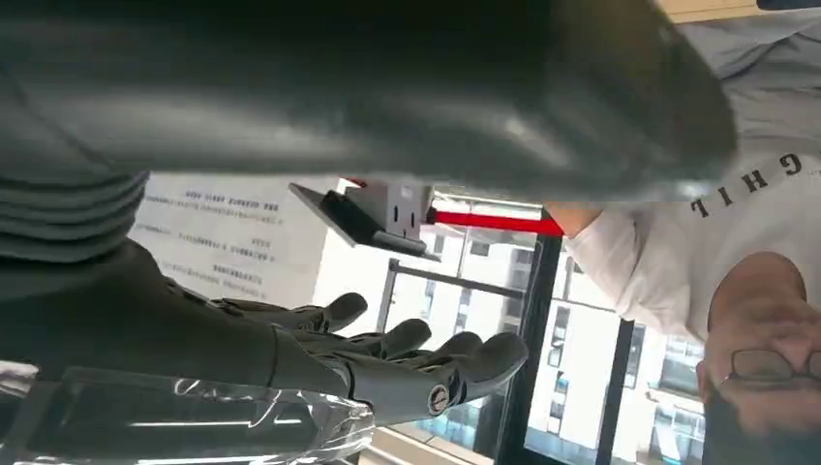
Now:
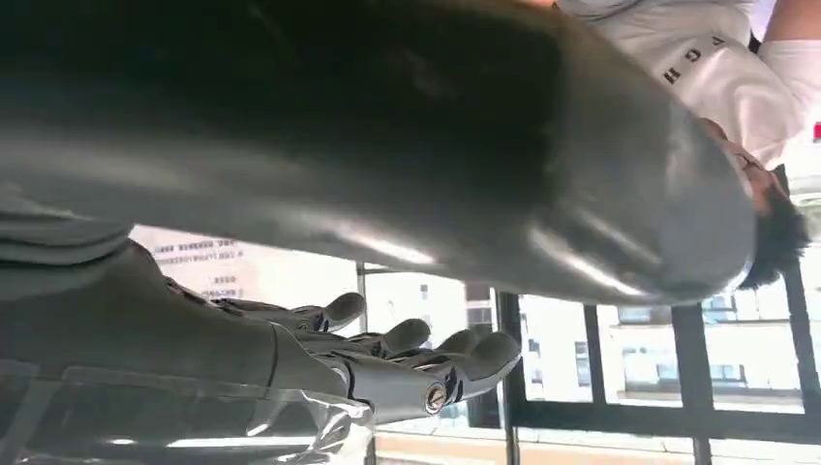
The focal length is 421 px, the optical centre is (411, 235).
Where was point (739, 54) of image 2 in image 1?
out of view
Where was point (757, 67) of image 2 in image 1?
out of view
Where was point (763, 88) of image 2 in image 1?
out of view
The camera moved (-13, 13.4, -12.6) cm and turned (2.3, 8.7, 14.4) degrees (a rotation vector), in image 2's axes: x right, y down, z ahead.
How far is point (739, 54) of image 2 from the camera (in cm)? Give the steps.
In image 1: out of view, so can't triangulate
Depth ≈ 67.9 cm
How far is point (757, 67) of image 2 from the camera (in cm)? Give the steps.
In image 1: out of view, so can't triangulate
Depth ≈ 67.0 cm
